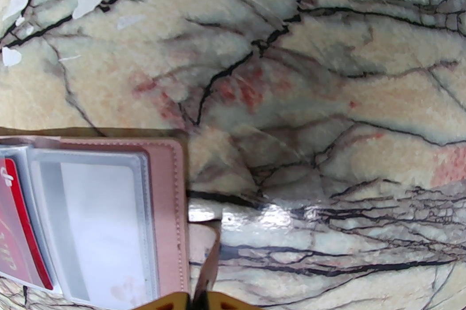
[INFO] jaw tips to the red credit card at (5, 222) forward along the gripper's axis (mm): 41
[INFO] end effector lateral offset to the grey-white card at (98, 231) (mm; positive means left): 50
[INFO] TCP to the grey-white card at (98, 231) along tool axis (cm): 3.6
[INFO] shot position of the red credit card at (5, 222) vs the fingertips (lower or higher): higher
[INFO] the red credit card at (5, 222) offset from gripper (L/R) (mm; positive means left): 115
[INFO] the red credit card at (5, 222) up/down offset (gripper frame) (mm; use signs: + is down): 25
